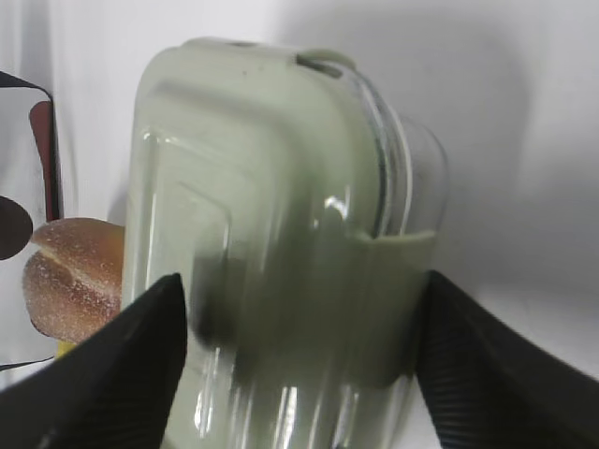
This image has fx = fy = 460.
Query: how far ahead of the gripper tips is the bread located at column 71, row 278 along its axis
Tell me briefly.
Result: The bread located at column 71, row 278: 107 mm.
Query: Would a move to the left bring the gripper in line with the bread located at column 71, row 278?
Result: Yes.
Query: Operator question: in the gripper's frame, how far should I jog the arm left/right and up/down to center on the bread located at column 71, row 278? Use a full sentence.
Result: Move the gripper 115 mm to the left and 60 mm down.
